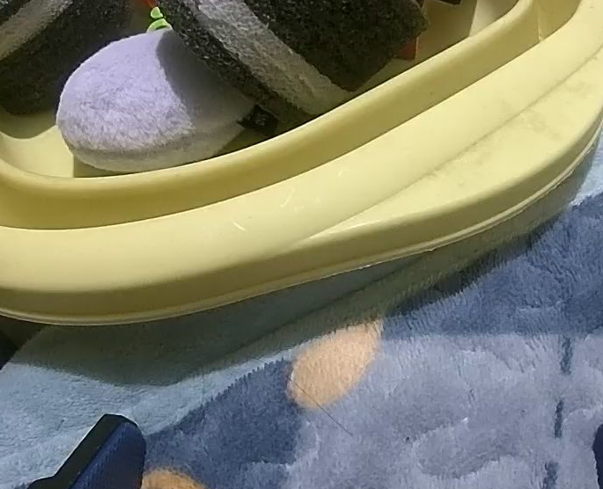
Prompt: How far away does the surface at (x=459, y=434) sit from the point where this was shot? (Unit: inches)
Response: The depth is 3.9 inches.

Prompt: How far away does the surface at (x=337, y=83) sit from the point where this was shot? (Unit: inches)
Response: The depth is 5.4 inches.

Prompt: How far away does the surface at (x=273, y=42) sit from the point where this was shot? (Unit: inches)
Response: The depth is 4.9 inches.

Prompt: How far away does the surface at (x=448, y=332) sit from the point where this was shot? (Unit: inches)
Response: The depth is 4.4 inches.

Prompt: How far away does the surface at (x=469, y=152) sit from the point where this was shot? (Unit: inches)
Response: The depth is 4.2 inches.

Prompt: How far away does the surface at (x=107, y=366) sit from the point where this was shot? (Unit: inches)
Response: The depth is 4.7 inches.

